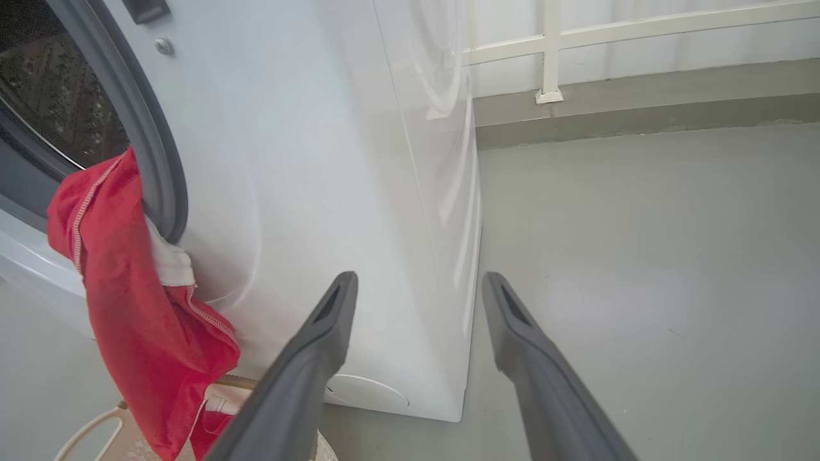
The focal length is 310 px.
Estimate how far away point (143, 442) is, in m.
0.39
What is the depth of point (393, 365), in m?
0.31
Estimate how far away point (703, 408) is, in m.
0.36
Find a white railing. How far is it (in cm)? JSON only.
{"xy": [664, 26], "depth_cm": 77.3}
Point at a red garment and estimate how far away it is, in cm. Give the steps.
Location: (166, 340)
Opposite edges: (75, 173), (200, 405)
Apparent span = sqrt((200 - 75)^2 + (405 - 173)^2) = 264 px
Actual span: about 24.8 cm
Distance = focal length * actual span / apparent span = 310 * 24.8 / 264 = 29.1 cm
